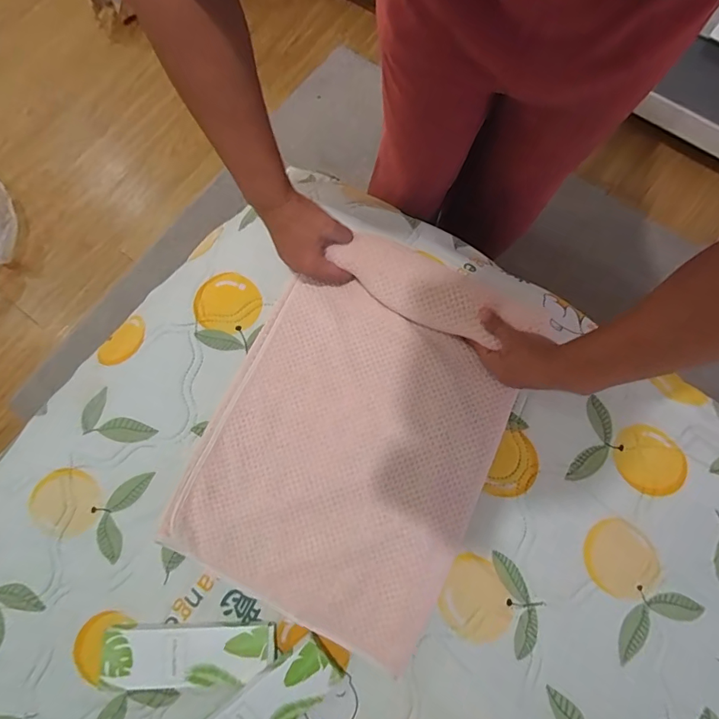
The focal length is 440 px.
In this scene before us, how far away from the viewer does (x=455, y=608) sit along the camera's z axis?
19.70 inches

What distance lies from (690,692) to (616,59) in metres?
0.67

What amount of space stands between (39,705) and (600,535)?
654 millimetres

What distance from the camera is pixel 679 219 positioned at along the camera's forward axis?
110.8 cm

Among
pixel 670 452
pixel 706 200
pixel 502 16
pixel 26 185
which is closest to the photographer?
pixel 502 16

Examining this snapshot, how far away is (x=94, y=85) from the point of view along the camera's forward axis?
127.5 cm

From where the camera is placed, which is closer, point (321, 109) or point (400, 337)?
point (400, 337)

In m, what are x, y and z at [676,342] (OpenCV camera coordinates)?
(0.233, -0.012, 0.326)

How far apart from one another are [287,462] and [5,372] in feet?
3.18

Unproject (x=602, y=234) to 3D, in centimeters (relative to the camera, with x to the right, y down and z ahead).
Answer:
(65.7, -33.7, 119.6)

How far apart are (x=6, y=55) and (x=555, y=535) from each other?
1815 mm

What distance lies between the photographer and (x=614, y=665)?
481 mm

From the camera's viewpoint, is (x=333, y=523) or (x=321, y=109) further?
(x=321, y=109)

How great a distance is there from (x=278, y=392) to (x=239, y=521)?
15.4 centimetres

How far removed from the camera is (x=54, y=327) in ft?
3.66

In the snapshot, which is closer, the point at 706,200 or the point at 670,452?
the point at 670,452

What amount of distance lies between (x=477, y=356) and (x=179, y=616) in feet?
1.51

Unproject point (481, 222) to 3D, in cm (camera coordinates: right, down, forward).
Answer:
(25.3, -28.4, 92.0)

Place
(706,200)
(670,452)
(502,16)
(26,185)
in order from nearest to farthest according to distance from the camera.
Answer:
(502,16)
(670,452)
(706,200)
(26,185)

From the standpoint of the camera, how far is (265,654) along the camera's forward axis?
0.48m

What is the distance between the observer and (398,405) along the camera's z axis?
1.751ft

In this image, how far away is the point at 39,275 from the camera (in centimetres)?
114.8

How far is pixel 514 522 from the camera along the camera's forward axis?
0.52 m
